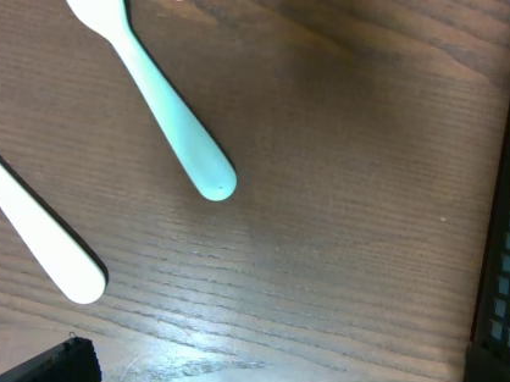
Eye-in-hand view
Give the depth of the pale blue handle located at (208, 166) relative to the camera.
About 0.216 metres
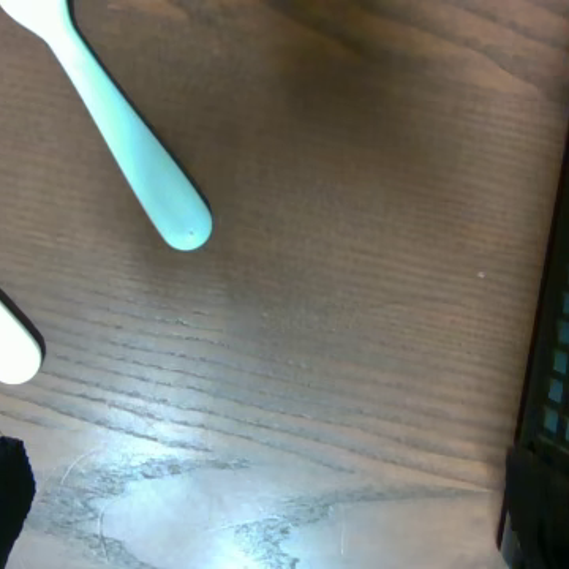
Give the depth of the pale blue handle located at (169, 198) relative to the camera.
About 0.214 metres
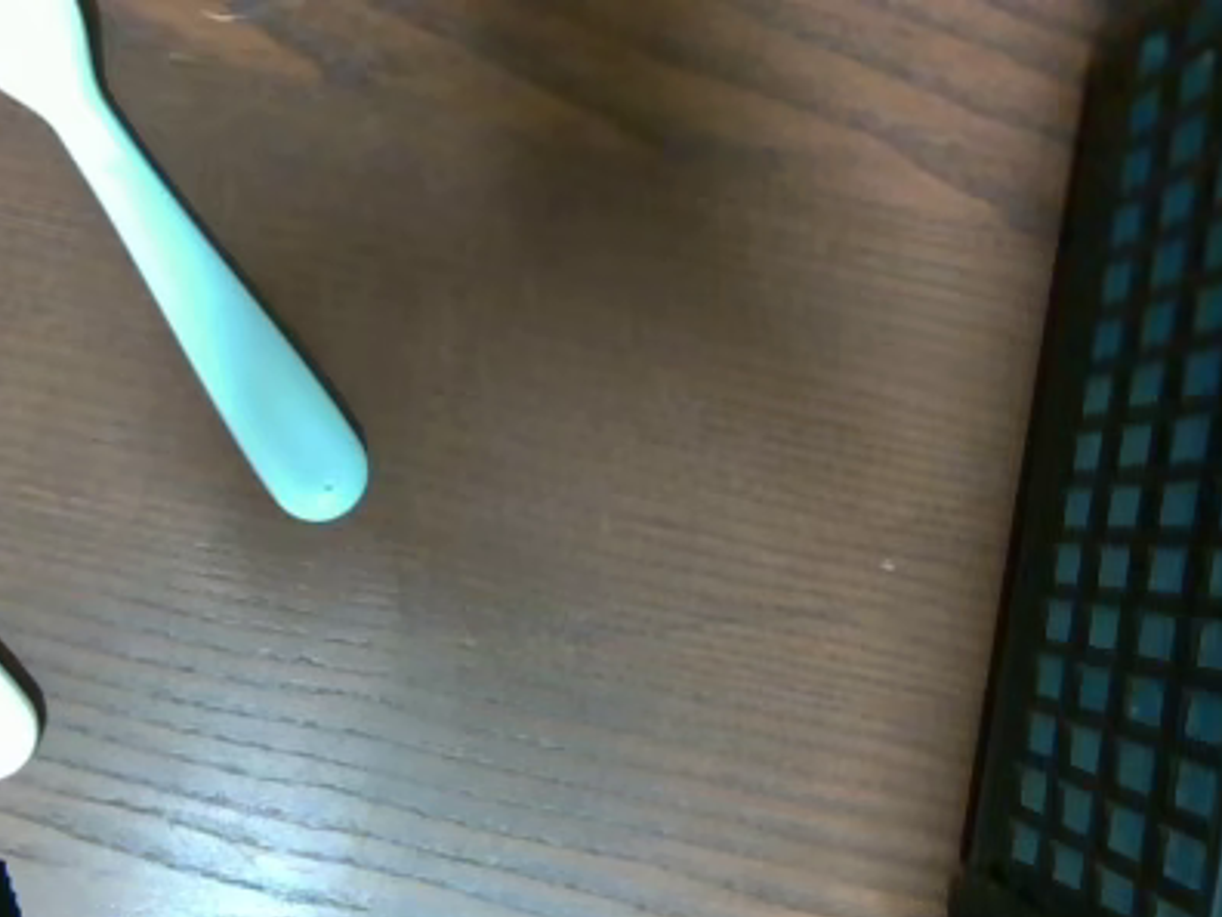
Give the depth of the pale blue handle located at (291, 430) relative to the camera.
About 0.217 metres
